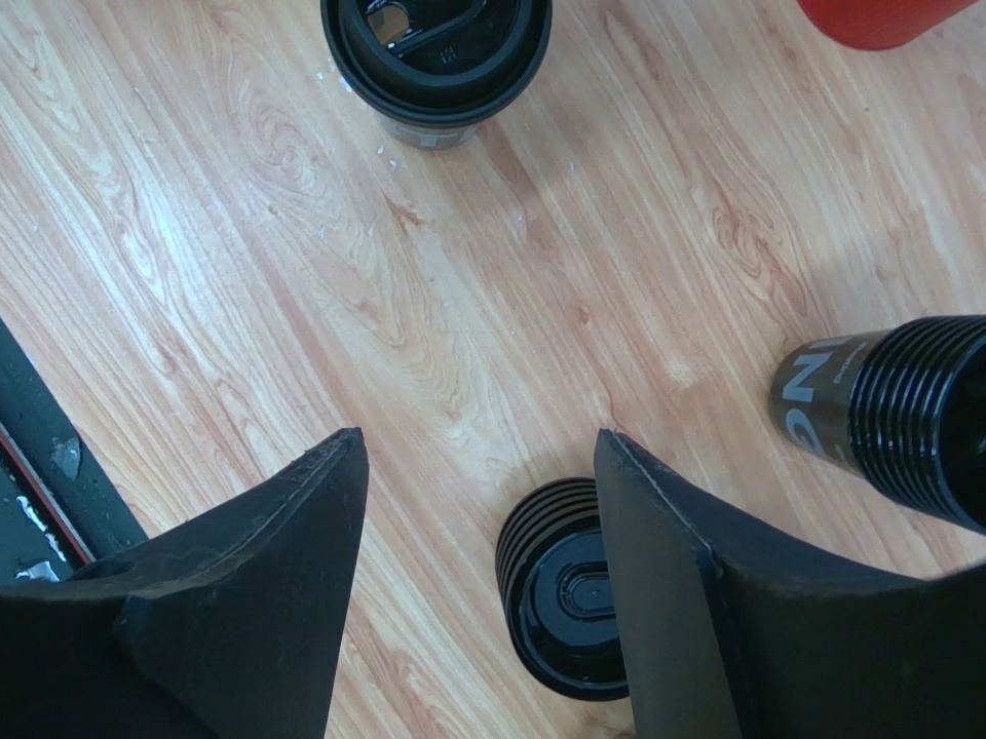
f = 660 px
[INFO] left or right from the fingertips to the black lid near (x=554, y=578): right
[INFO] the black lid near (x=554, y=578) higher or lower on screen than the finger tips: lower
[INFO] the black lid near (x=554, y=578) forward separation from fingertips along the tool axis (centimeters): 3.8
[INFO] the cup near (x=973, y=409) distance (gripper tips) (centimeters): 27.8
